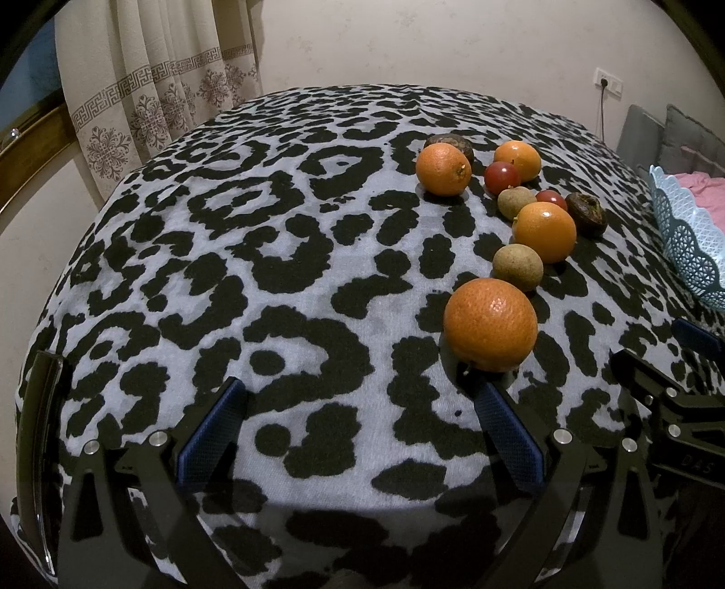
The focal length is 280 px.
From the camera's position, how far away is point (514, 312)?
88 millimetres

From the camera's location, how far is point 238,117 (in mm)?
320

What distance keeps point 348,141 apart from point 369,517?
0.27m

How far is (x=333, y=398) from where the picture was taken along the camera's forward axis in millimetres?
106

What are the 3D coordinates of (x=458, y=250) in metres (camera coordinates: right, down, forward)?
(0.057, -0.028, 0.152)

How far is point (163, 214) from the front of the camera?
0.578 feet

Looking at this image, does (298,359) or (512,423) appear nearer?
(512,423)

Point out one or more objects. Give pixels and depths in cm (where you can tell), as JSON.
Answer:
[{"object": "tan round fruit", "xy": [518, 267], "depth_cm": 12.2}, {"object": "patterned curtain", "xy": [150, 77]}, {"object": "leopard-print cloth", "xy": [272, 272], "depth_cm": 14.7}]

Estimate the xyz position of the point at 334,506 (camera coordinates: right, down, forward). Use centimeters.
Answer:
(-0.9, 7.4, 7.9)

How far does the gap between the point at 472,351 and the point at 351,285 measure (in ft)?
0.23

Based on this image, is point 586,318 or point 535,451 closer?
point 535,451

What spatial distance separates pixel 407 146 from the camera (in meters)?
0.22

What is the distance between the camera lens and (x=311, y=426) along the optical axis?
10.0cm

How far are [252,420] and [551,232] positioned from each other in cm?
17.7

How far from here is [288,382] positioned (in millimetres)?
111

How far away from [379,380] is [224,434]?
0.07m

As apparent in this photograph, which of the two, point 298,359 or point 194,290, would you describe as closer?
point 298,359

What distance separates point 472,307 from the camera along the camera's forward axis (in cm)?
9.3
